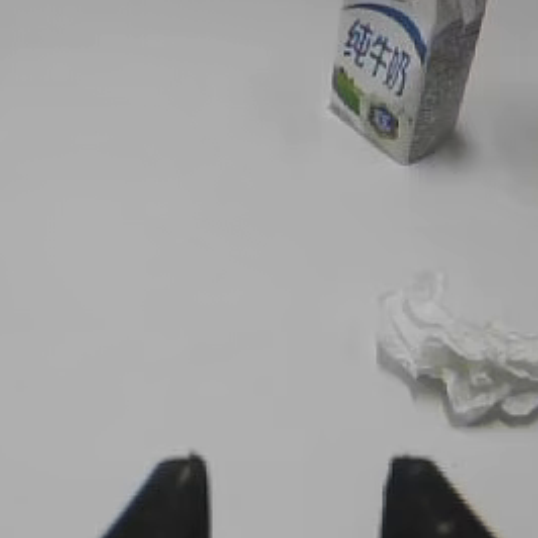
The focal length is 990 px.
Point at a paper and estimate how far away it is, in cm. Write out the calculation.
Pixel: (490, 369)
Edge pixels: (452, 422), (507, 328)
Apparent size = sqrt((507 - 452)^2 + (422 - 328)^2) = 109 px
Real size: about 4.5 cm
Distance from the camera = focal length * real size / apparent size = 990 * 4.5 / 109 = 40.9 cm
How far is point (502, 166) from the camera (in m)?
0.519
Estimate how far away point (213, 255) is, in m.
0.463
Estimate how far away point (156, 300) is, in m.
0.442
